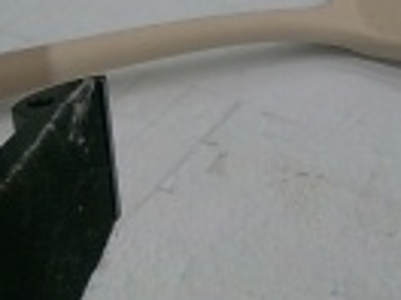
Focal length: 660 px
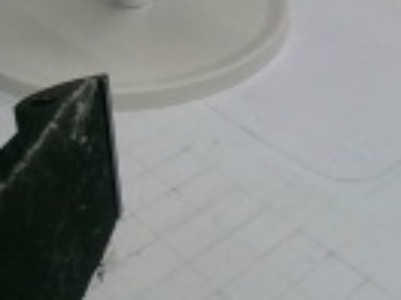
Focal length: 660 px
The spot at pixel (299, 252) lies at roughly 0.285 metres from the camera.
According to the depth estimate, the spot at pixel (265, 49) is 0.395 metres from the camera.
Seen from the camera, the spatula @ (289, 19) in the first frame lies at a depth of 0.237 metres.
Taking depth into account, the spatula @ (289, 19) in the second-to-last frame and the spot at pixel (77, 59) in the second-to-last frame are 0.076 metres apart.
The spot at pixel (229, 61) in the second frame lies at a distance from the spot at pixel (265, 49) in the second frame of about 0.027 metres.
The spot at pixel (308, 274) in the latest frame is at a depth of 0.277 metres.
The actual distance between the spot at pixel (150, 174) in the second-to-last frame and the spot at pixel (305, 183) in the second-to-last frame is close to 0.046 metres.
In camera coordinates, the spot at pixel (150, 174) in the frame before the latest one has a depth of 0.200 metres.
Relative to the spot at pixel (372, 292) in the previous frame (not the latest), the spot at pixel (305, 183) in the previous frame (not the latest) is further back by 0.032 metres.
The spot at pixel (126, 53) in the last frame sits 0.395 metres from the camera.
